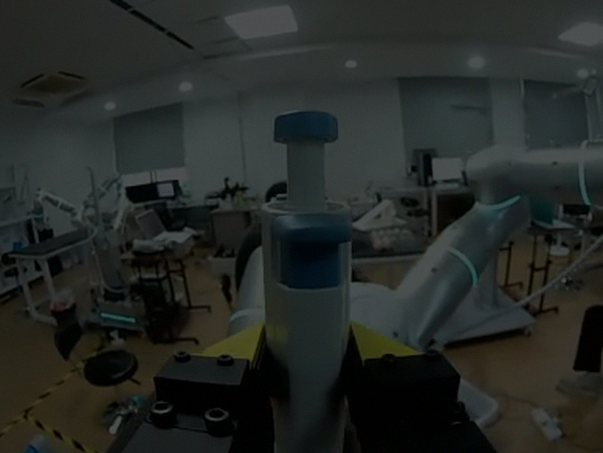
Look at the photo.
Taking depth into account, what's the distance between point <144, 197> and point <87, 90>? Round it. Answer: 2.3 meters
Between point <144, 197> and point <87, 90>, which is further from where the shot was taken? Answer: point <144, 197>
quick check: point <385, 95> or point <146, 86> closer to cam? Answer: point <146, 86>
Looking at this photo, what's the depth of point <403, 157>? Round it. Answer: 5.1 meters
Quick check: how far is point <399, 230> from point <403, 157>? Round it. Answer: 3.5 meters
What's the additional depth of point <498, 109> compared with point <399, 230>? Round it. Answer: 2.8 meters
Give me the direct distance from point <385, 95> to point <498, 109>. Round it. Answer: 2.1 meters
